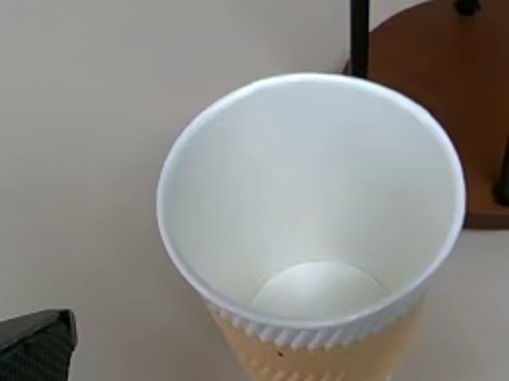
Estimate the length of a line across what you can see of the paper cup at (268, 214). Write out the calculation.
Physical size ≈ 6.8 cm
Endpoints: (165, 166), (426, 288)
Apparent size = √((426 - 165)² + (288 - 166)²) = 288 px
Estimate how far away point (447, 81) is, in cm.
28.9
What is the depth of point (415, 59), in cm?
29.5
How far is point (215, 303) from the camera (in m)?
0.174
